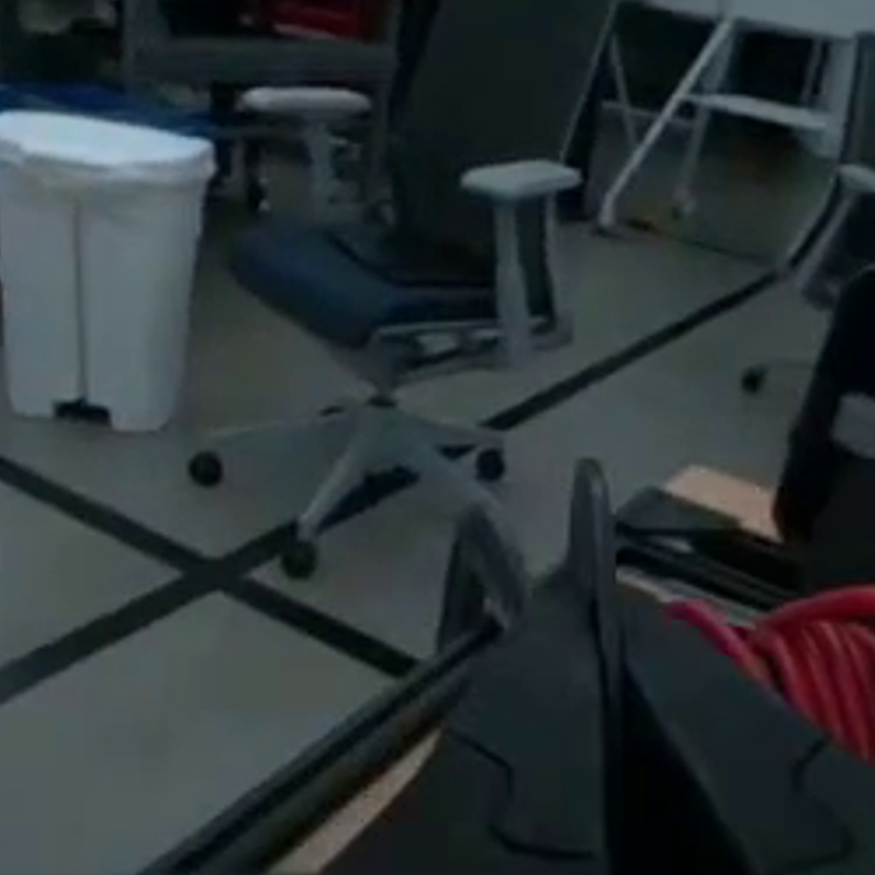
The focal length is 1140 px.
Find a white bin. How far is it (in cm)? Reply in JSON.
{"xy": [96, 180], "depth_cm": 221.6}
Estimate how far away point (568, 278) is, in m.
4.128
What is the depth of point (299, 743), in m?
1.620
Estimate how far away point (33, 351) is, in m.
2.435
